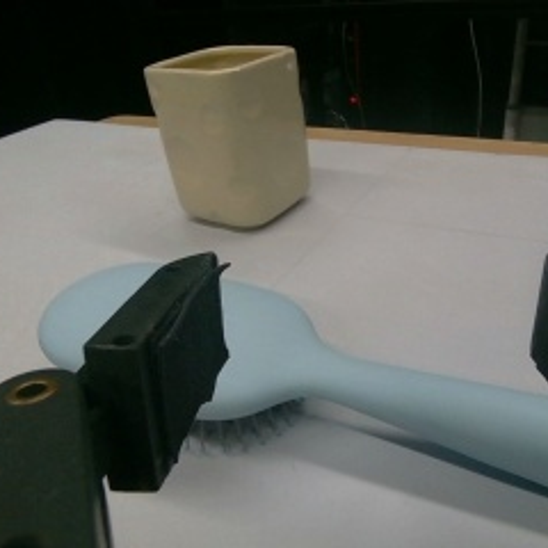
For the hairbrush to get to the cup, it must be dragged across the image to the left.
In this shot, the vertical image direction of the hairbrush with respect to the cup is down.
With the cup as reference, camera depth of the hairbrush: closer.
